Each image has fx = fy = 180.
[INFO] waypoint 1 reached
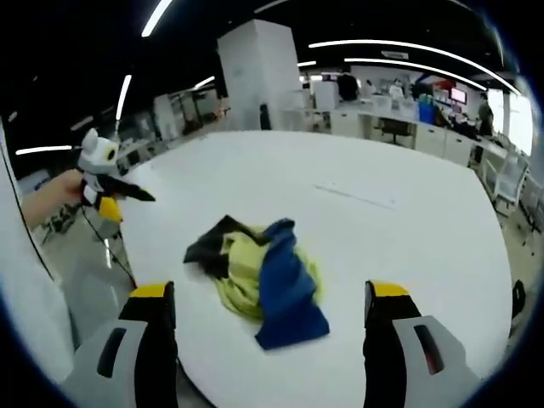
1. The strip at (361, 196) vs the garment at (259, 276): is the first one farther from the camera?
yes
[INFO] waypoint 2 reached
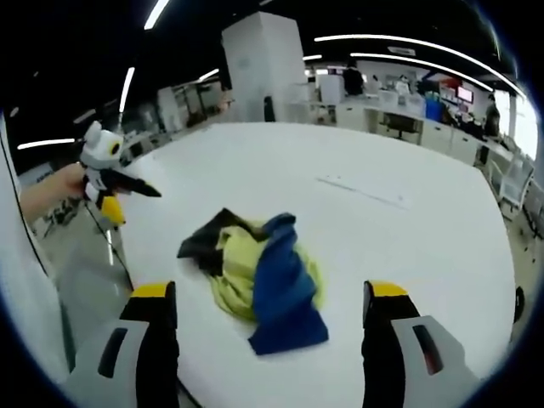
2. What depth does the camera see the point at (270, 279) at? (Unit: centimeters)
22.1 cm
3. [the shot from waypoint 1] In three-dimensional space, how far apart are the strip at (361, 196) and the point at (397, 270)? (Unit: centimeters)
26.1 cm
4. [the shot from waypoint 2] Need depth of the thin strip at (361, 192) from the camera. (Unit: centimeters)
44.4 cm
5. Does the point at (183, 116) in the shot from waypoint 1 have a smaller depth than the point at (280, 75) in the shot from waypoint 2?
no
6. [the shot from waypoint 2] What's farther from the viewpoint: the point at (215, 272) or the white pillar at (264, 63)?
the white pillar at (264, 63)
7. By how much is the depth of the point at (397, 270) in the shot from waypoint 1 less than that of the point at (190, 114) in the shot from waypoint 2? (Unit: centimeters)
495.9 cm
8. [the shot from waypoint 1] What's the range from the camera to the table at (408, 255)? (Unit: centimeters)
28.1 cm
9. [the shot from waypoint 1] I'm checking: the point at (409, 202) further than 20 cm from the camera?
yes
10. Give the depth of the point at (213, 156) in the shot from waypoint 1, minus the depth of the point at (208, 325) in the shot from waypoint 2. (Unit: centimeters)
79.7 cm
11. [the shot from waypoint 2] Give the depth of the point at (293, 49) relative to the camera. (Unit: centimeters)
235.1 cm
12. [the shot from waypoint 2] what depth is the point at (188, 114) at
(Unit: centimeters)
516.2 cm
